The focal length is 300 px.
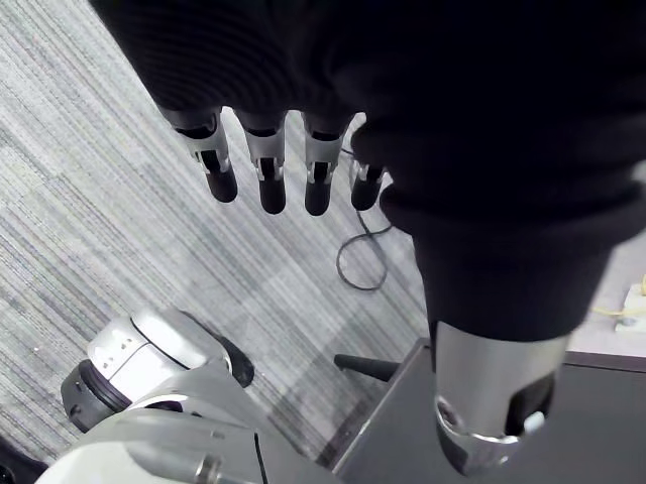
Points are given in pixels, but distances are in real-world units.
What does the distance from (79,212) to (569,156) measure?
0.63 meters

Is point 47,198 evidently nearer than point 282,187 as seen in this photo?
No

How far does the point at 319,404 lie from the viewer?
24.43 inches

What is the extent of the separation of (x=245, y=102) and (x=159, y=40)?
0.070ft

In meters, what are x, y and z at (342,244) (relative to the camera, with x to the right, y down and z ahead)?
(0.027, -0.014, 0.682)

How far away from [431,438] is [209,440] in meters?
0.28

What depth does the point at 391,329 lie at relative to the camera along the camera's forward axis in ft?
2.33

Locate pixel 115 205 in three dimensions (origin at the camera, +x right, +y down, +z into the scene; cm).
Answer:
(-36.0, -7.6, 51.2)

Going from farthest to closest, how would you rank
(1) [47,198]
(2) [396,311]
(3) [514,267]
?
(2) [396,311], (1) [47,198], (3) [514,267]

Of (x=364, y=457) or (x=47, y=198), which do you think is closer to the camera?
(x=364, y=457)

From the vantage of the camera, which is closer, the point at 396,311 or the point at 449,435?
the point at 449,435

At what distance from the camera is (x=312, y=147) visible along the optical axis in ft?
0.48

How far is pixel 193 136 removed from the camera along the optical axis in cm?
12.3

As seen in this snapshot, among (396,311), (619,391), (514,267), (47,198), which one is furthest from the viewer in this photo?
(396,311)

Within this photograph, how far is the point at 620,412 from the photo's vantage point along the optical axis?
0.734 feet

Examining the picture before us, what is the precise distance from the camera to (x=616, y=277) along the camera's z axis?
84.8 centimetres

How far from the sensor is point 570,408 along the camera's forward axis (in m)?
0.25

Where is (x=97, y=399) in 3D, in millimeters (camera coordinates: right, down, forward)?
(-185, 119, 242)

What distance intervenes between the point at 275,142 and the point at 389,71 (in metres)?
0.11

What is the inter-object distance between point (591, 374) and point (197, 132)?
34.6 centimetres

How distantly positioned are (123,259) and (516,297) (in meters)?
0.59

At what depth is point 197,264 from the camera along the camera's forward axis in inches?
21.77

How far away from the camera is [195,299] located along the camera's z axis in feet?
1.79
